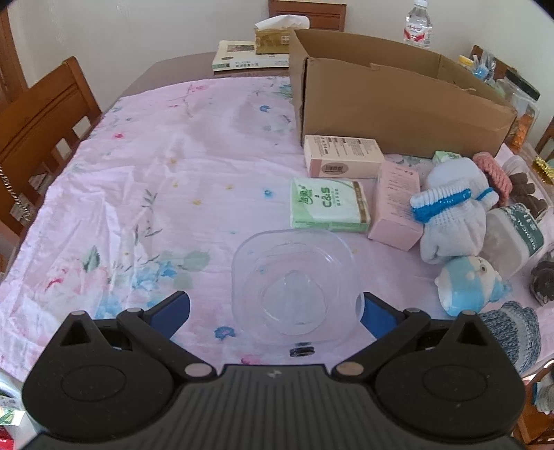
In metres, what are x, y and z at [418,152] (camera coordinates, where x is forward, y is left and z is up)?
(0.268, -0.176, 0.098)

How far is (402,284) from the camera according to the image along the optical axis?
17.9cm

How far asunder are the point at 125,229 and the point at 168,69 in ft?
1.684

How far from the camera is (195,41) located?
1039 mm

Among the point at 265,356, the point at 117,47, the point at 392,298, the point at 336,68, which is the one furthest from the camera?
the point at 117,47

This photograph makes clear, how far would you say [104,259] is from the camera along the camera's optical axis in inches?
7.44

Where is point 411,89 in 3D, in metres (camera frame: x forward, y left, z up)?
(0.198, -0.135, 0.142)

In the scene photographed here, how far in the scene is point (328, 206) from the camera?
20.0 cm

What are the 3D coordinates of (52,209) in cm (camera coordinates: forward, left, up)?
(22.5, 26.8, 2.8)

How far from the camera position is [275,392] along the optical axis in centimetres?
5.0

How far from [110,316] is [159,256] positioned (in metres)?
0.064

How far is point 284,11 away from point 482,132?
119.0cm

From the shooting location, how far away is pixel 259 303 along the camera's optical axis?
0.171 m

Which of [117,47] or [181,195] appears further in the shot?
[117,47]

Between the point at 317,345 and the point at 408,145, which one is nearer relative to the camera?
the point at 317,345

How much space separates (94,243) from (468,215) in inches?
12.83

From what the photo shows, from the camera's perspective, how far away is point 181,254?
19.4 cm

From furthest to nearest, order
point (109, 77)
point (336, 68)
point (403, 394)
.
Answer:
point (109, 77)
point (336, 68)
point (403, 394)

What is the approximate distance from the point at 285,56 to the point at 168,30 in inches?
40.64

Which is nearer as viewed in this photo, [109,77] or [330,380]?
[330,380]

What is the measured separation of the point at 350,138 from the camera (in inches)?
9.79

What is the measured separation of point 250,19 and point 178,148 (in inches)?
47.23

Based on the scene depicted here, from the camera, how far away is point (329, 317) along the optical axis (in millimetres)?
162
